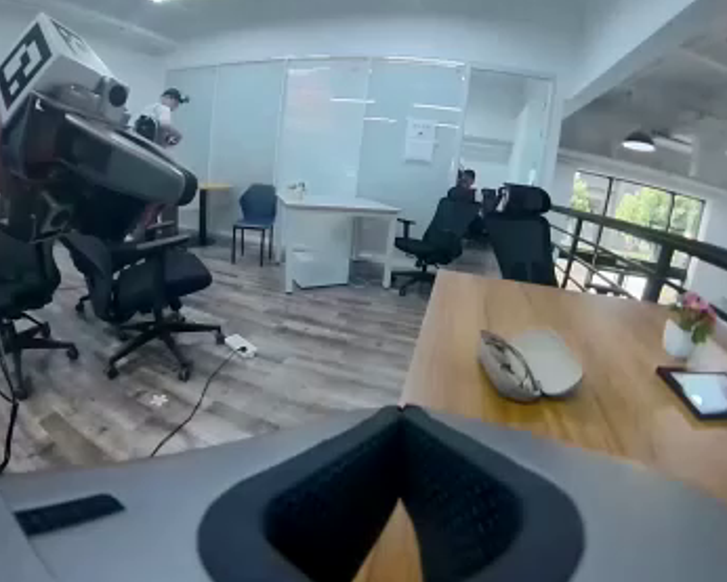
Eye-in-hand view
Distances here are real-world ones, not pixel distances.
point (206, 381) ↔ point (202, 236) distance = 9.5 feet
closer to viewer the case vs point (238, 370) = the case
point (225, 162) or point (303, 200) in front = point (303, 200)
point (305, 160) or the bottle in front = no bottle visible
